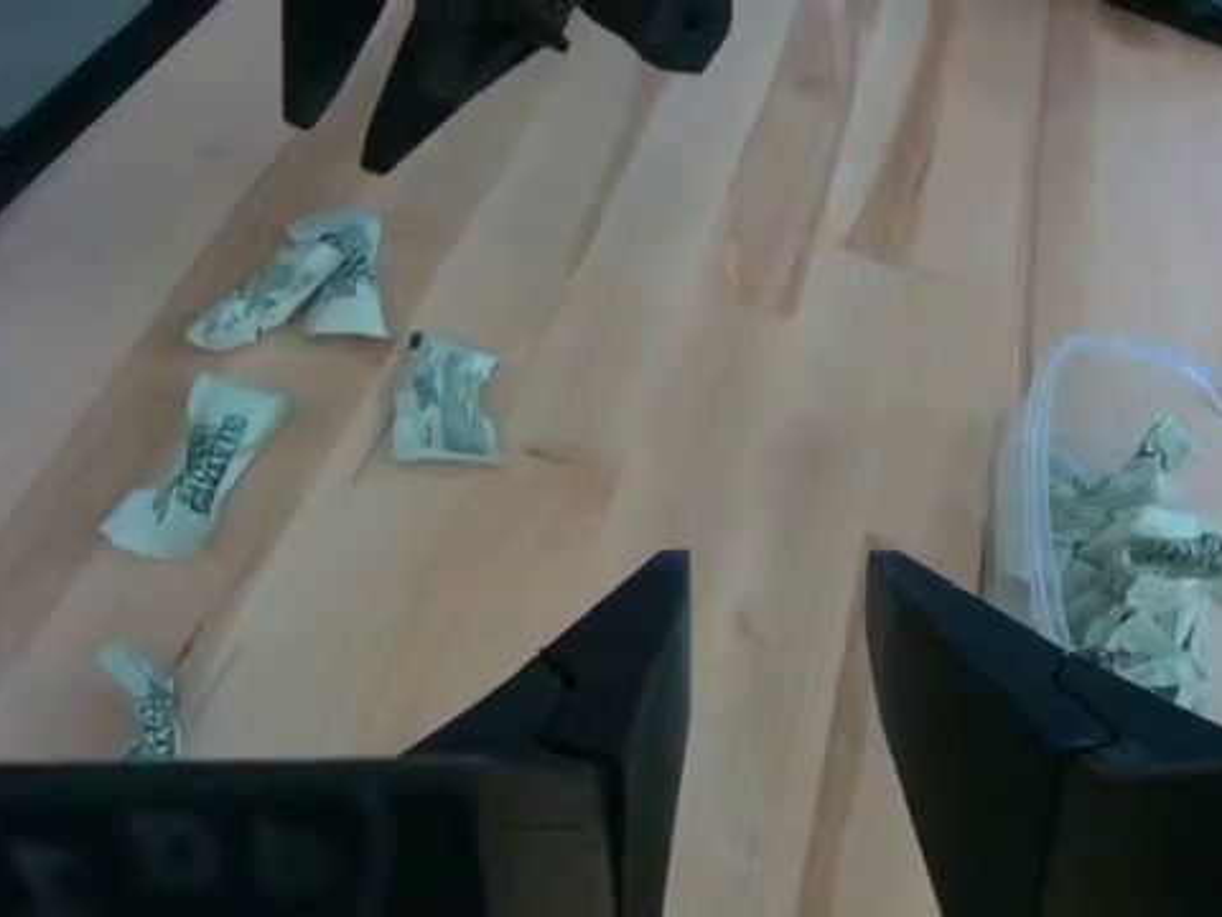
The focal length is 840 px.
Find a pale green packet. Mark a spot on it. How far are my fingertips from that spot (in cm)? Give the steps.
Where the fingertips would meet: pixel (798, 594), depth ≈ 10.9 cm
Pale green packet: pixel (159, 523), depth ≈ 23.6 cm
Ahead = object depth - fingertip depth = 23.6 - 10.9 = 12.7 cm
Right of the fingertips ≈ -17.0 cm
Down from the fingertips ≈ 0.2 cm
Total distance = sqrt(ahead^2 + right^2 + down^2) = sqrt(12.7^2 + (-17.0)^2 + 0.2^2) = 21.2 cm
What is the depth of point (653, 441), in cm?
29.0
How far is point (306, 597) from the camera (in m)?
0.24
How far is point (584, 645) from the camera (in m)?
0.08
